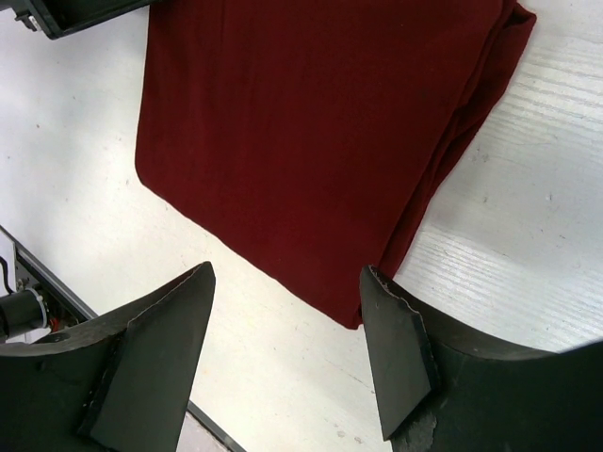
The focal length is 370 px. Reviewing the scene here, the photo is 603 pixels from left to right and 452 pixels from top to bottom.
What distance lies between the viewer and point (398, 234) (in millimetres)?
212

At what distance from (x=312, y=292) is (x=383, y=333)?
0.461 feet

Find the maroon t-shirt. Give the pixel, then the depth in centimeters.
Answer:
(312, 133), 23.1 centimeters

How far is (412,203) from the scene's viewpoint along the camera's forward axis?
205 mm

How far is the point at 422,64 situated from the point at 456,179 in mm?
66

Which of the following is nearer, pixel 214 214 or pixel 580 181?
pixel 580 181

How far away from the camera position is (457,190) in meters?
0.210

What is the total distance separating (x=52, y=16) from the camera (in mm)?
230

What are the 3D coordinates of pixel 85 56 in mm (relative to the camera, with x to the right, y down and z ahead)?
(-231, -186, 389)

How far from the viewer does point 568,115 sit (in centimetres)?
17.6

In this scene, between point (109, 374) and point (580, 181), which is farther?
point (580, 181)

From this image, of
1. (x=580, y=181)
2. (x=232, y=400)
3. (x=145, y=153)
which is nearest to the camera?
(x=580, y=181)

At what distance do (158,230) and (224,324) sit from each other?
0.388ft

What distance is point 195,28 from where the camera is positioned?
265 millimetres

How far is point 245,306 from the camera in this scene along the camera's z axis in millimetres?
326

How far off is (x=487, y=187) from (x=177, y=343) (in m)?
0.177

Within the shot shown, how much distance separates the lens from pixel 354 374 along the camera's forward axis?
10.85 inches

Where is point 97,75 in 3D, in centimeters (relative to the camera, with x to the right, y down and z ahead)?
(-21.4, -16.3, 38.2)
